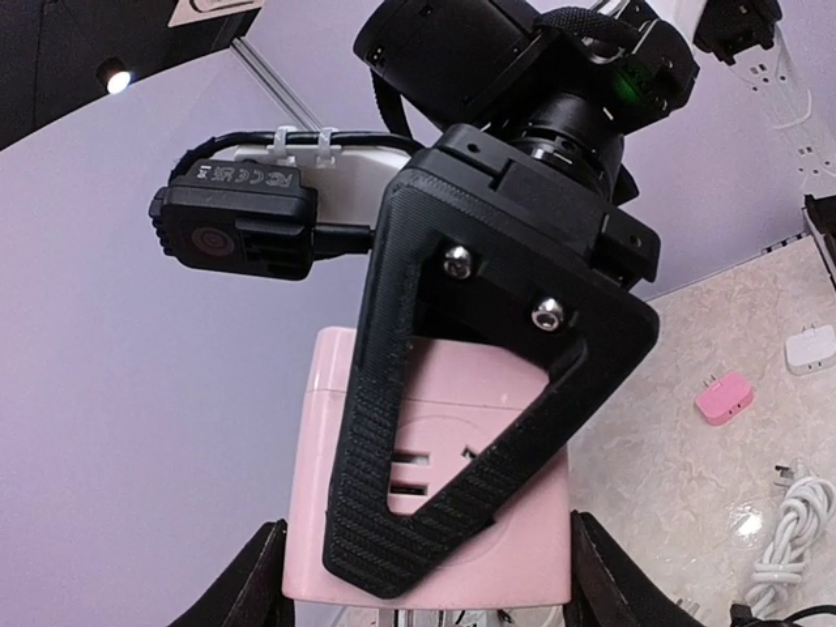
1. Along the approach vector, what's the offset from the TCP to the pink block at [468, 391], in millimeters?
14
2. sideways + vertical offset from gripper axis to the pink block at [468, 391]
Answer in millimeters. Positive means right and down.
(9, -32)
